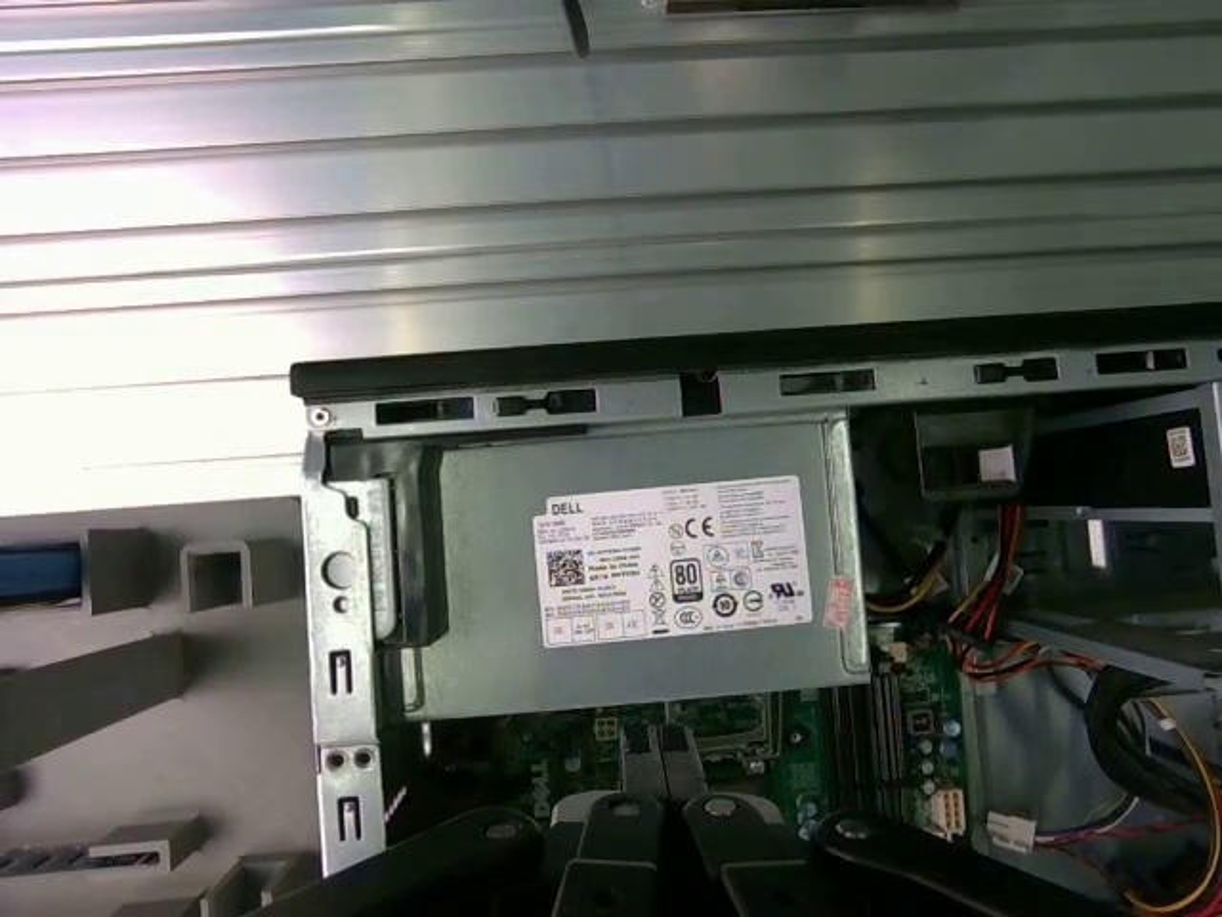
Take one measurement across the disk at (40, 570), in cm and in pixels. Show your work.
Real size ≈ 2.2 cm
Opposite edges: (39, 545), (43, 601)
Size in pixels = √((43 − 39)² + (601 − 545)²) = 56 px
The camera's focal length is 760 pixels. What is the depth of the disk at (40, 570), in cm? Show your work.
Distance = focal length × real size ÷ size in pixels = 760 × 2.2 ÷ 56 = 29.9 cm
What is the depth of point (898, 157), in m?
0.388
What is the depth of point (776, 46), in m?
0.389
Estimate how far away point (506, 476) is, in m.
0.215
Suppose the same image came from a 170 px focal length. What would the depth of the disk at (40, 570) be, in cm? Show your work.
Distance = focal length × real size ÷ size in pixels = 170 × 2.2 ÷ 56 = 6.7 cm
